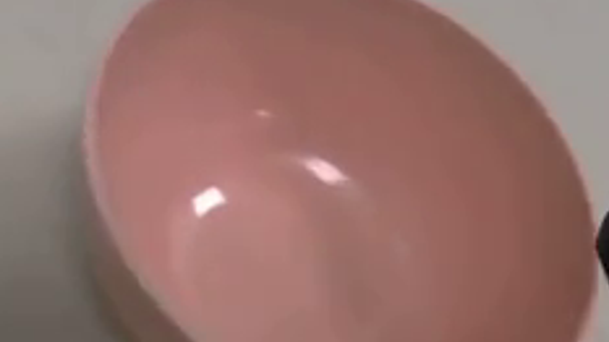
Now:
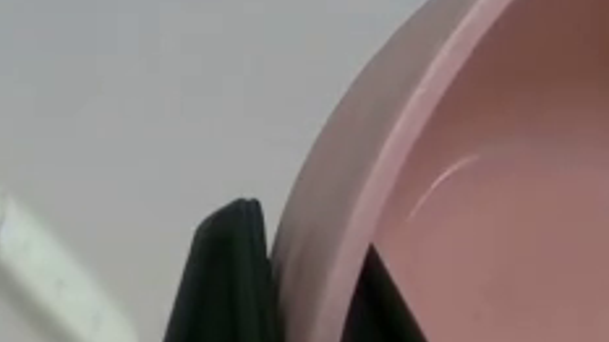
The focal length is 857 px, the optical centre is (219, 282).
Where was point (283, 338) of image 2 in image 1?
on the gripper
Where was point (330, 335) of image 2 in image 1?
moved
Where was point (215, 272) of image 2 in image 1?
on the gripper
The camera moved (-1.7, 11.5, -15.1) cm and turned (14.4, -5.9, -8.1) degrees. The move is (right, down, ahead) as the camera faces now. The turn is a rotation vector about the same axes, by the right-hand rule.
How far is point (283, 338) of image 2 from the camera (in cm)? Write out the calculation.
In image 1: it moves with the camera, so can't triangulate
Depth: about 9.0 cm
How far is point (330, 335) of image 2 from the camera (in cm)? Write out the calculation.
In image 1: it moved, so can't triangulate
Depth: about 8.5 cm
